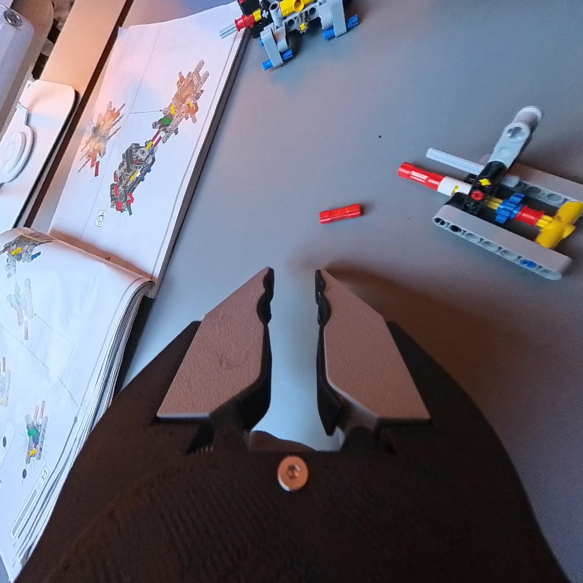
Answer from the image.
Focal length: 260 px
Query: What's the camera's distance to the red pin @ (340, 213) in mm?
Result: 151 mm
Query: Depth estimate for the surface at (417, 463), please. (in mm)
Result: 54 mm
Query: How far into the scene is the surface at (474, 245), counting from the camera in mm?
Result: 125 mm
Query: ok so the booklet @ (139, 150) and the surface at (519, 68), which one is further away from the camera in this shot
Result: the booklet @ (139, 150)
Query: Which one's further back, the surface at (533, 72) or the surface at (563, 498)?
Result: the surface at (533, 72)
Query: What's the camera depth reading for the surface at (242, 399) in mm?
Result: 67 mm
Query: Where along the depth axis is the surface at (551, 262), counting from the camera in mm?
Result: 102 mm
